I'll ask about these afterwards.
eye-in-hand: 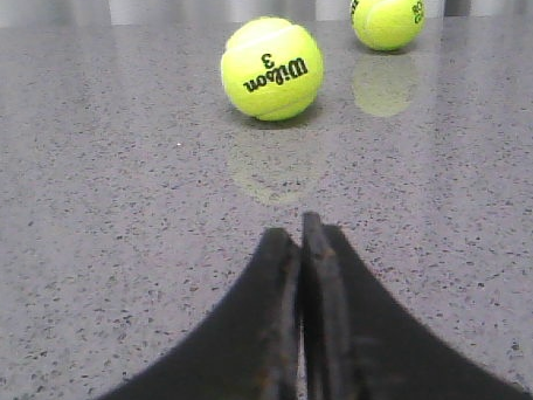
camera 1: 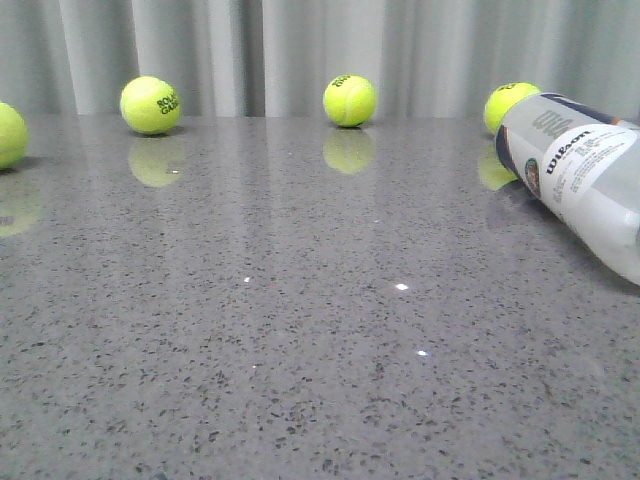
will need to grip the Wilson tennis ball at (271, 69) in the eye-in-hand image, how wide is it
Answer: 0.067 m
